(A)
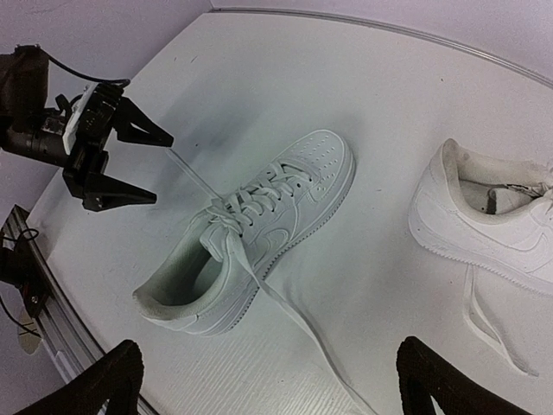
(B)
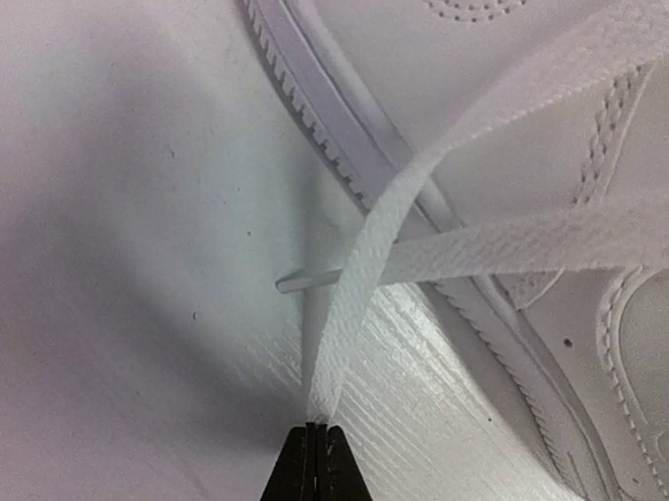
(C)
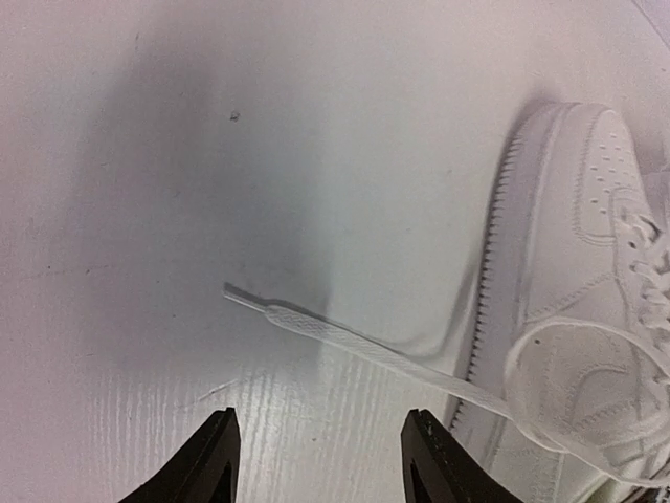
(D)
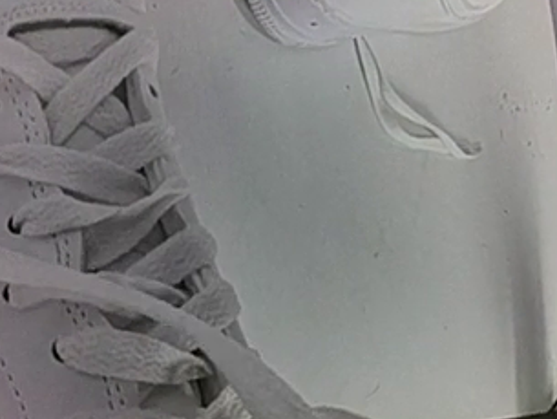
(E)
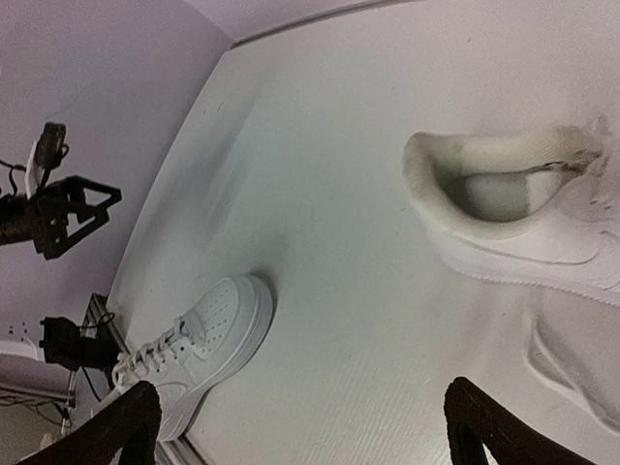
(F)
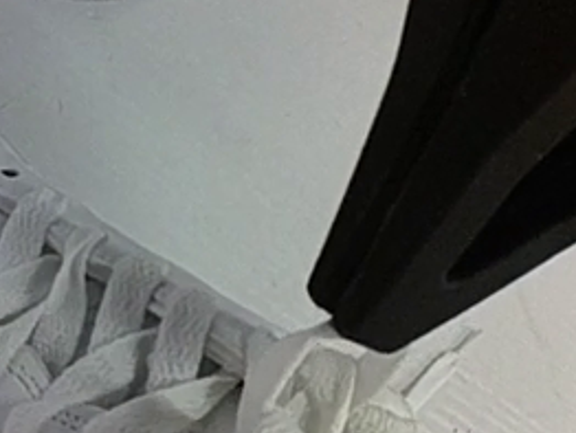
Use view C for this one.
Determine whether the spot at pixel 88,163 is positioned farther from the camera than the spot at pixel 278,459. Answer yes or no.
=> No.
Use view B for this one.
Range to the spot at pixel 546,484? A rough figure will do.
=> Looks like 107mm.
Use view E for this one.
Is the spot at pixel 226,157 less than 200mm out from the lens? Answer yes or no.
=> No.
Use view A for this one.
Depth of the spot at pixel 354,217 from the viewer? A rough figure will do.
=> About 330mm.
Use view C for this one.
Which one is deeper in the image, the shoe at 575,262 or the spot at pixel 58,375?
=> The more distant is the shoe at 575,262.
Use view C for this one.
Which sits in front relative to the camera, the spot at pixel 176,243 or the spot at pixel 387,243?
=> The nearer one is the spot at pixel 176,243.
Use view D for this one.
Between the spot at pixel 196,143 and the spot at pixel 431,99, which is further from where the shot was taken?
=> That would be the spot at pixel 431,99.
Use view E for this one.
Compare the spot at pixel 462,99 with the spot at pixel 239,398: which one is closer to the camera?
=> I'd say the spot at pixel 462,99.
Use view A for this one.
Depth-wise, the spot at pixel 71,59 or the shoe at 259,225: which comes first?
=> It's the shoe at 259,225.
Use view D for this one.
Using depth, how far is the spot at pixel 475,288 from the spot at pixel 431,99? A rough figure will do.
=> approx 137mm
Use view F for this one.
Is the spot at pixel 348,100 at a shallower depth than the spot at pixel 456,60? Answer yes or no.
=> No.
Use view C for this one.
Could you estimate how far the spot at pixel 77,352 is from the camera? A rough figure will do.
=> Around 123mm.
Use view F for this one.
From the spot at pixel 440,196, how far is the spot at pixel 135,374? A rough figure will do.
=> 64mm
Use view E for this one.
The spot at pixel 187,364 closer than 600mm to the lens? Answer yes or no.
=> Yes.
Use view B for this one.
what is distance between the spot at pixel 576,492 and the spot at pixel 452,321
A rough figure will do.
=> That's roughly 89mm.
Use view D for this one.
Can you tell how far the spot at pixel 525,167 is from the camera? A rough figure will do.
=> About 492mm from the camera.
